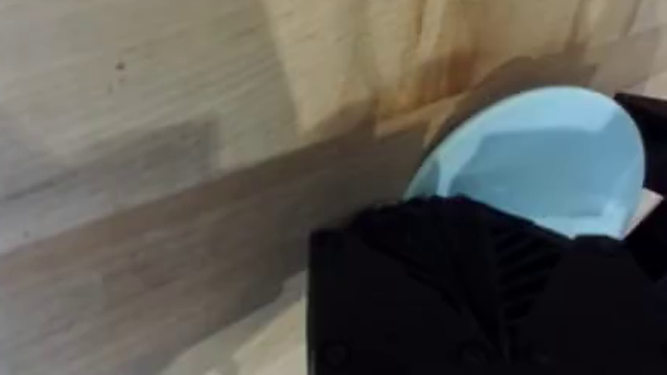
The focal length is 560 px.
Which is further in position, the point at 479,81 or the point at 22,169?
the point at 479,81

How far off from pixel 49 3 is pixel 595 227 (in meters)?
0.208

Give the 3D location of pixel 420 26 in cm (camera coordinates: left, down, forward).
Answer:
(-2.5, -4.6, 15.8)

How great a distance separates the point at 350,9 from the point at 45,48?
0.072 meters

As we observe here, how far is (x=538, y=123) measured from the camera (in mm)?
202

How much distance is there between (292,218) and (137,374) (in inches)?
2.29

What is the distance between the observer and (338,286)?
0.147 m

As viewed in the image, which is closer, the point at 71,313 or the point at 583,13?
the point at 71,313

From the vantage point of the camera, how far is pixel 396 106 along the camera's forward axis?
0.171 m

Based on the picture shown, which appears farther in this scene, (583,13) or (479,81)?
(583,13)

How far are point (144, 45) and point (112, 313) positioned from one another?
64 mm

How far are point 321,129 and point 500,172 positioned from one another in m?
0.088

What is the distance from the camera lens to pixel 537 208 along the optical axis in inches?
8.63

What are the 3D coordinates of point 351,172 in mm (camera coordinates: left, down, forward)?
(-5, -5, 172)

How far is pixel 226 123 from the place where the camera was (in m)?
0.121

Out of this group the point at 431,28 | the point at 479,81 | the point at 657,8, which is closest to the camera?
the point at 431,28

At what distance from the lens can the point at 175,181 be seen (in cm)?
11.9

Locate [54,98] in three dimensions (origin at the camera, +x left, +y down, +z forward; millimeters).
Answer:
(46, -15, 89)

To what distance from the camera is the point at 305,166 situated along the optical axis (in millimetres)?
152

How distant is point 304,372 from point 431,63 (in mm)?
131

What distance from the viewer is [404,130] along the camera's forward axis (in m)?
0.183

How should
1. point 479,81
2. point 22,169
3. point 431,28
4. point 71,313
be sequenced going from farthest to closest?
point 479,81 > point 431,28 > point 71,313 > point 22,169

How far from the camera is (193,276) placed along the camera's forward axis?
14.1cm
